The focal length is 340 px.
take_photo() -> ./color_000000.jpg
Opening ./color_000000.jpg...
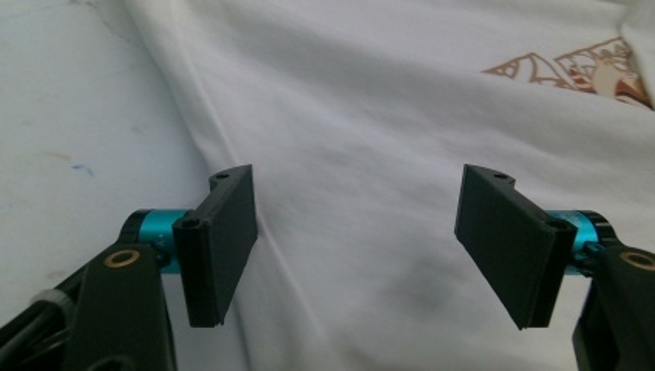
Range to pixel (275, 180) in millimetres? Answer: 119
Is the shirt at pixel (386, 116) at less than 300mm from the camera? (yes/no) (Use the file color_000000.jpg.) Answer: yes
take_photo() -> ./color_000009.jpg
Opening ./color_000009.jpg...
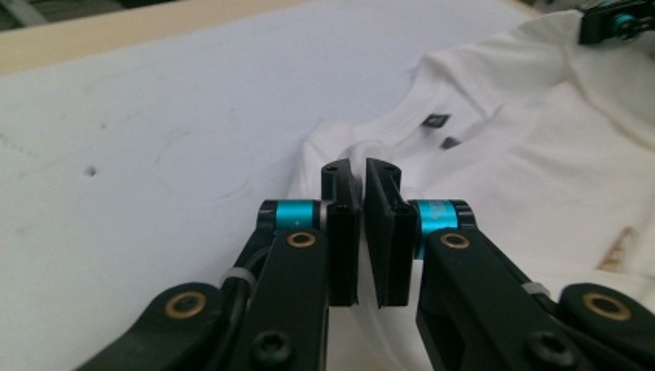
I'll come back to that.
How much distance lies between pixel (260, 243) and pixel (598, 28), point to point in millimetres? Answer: 339
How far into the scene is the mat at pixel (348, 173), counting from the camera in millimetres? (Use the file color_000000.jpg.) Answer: 125
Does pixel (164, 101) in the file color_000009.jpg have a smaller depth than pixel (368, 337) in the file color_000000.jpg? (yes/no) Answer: no
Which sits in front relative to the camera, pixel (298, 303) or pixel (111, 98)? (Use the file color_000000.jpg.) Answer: pixel (298, 303)
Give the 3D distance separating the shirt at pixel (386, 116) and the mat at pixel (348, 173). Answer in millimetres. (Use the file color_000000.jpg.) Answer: 35
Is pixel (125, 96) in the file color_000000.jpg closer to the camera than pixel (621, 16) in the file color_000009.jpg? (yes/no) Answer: yes
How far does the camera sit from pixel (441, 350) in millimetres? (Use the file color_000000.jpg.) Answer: 100
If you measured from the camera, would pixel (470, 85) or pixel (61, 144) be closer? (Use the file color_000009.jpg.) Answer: pixel (61, 144)
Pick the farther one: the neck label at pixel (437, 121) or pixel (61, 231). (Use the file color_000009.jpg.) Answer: neck label at pixel (437, 121)
